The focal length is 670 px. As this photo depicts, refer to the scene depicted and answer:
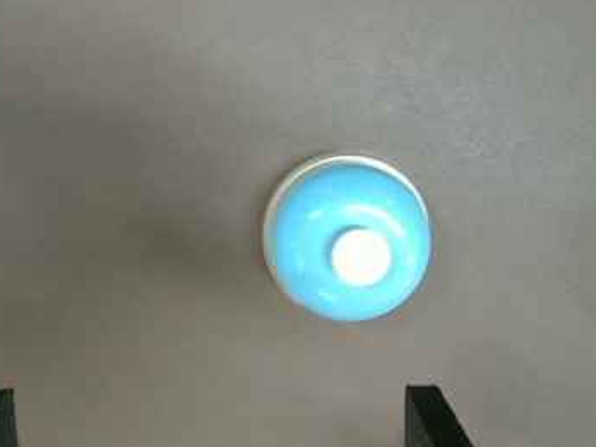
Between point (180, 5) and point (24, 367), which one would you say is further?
point (24, 367)

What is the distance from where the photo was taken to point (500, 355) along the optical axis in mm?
284

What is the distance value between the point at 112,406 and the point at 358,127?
15.3cm

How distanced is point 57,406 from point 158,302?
6.2cm

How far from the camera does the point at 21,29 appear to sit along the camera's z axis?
246 millimetres

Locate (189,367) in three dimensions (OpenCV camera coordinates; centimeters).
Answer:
(-4.5, 5.9, 27.7)

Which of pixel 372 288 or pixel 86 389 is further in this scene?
pixel 86 389

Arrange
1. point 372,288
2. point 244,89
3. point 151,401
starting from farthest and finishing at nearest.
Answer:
point 151,401 → point 244,89 → point 372,288

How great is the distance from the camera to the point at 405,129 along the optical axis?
0.263 meters

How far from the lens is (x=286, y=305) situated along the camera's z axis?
27.5cm

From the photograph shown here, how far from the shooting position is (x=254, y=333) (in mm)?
276

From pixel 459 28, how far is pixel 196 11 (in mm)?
103

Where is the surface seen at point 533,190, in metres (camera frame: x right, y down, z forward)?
(0.094, -0.014, 0.271)

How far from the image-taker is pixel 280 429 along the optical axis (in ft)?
0.933

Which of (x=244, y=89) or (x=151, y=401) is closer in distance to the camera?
(x=244, y=89)

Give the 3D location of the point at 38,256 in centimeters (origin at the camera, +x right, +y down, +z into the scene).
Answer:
(-10.5, 1.3, 26.4)

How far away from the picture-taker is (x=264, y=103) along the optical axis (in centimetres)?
25.8

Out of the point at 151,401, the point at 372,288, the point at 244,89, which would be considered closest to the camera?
the point at 372,288

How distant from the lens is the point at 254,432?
0.284 metres

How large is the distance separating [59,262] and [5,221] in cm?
2.7

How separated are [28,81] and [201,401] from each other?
14.8 cm

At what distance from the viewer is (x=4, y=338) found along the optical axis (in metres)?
0.269

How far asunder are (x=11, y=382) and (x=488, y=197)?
20.9 cm
